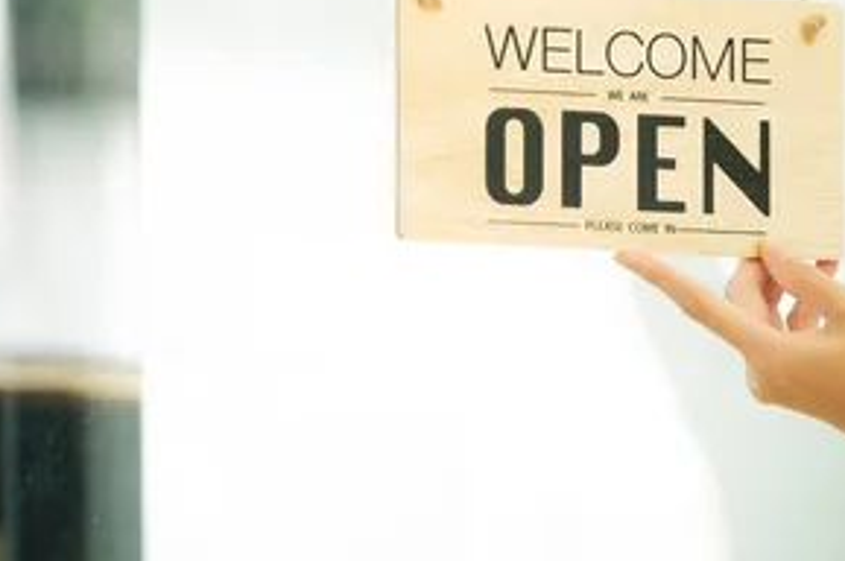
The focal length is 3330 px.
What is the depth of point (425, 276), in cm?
215.9
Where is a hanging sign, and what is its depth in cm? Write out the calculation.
Position in the image: (618, 100)
Endpoints: (402, 71), (840, 124)
Apparent span = sqrt((840 - 402)^2 + (124 - 71)^2) = 441 px
True span ≈ 21.5 cm
Depth = focal length * true span / apparent span = 3330 * 21.5 / 441 = 162.3 cm
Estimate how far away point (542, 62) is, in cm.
161.9
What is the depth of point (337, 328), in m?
2.153
